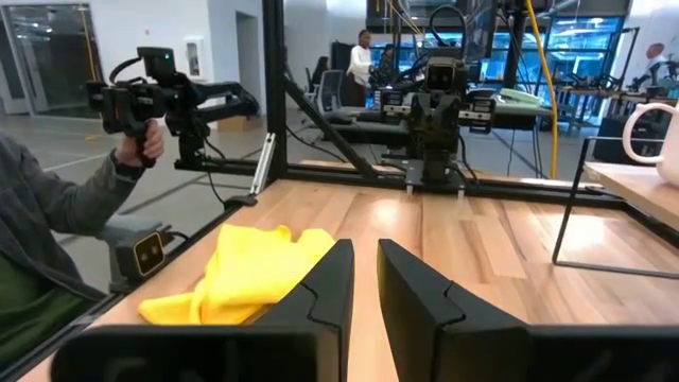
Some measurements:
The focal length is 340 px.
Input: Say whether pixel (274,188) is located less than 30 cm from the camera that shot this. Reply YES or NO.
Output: NO.
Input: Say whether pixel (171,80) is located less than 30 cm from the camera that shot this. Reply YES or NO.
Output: NO.
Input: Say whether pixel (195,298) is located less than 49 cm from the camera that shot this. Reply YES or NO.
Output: YES.
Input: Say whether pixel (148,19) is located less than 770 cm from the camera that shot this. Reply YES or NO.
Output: YES.
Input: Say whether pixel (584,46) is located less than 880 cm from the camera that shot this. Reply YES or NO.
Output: YES.
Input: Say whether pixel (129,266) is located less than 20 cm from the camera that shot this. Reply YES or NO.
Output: NO.
